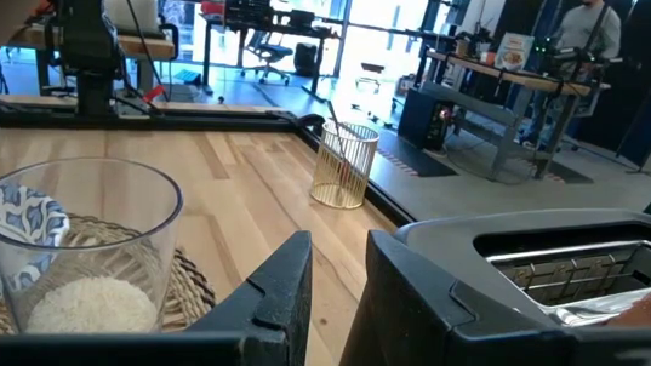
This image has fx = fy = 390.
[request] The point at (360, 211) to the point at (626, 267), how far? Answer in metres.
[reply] Around 0.328 m
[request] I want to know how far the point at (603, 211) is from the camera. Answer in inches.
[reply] Around 9.7 in
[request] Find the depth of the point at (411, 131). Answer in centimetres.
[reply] Around 367.5 cm
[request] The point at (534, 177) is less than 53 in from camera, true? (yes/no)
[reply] No
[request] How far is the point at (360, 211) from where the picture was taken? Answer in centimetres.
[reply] Around 54.5 cm
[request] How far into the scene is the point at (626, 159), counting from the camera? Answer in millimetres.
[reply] Around 3959 mm
